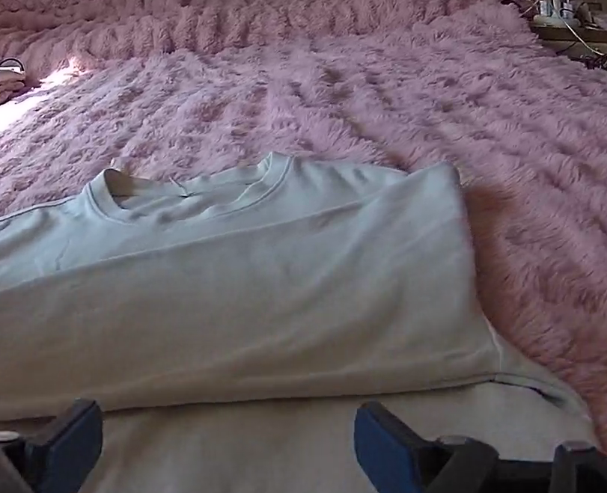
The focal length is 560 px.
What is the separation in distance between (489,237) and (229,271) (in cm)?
18.3

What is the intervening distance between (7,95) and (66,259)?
3.574ft

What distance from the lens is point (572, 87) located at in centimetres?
76.6

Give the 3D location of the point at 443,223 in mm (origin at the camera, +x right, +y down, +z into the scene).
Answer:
(96, -16, 377)

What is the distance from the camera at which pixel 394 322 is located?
29.3 cm

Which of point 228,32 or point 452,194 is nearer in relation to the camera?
point 452,194

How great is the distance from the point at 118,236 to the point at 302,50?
978mm

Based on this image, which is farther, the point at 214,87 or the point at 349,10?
the point at 349,10

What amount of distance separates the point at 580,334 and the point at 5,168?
27.13 inches

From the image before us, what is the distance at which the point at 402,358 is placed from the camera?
0.269 m

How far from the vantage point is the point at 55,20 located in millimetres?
1727

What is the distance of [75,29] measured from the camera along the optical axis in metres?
1.629

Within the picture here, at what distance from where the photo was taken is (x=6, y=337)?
1.037 ft

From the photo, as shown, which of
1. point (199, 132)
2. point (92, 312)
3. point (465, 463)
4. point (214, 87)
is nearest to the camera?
point (465, 463)

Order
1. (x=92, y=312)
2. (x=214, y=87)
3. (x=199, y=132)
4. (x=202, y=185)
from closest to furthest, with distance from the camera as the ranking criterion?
(x=92, y=312), (x=202, y=185), (x=199, y=132), (x=214, y=87)

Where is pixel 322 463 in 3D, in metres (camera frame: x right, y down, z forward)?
(0.010, 0.091, 0.225)

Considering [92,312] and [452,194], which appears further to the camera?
[452,194]

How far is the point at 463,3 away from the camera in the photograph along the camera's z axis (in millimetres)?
1419

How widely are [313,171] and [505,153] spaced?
190 millimetres

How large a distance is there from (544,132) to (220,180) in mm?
367

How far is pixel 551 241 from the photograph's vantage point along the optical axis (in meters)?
0.376

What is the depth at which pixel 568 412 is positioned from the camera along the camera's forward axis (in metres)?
0.233

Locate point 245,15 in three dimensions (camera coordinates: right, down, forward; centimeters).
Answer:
(-15.0, -65.6, 149.1)
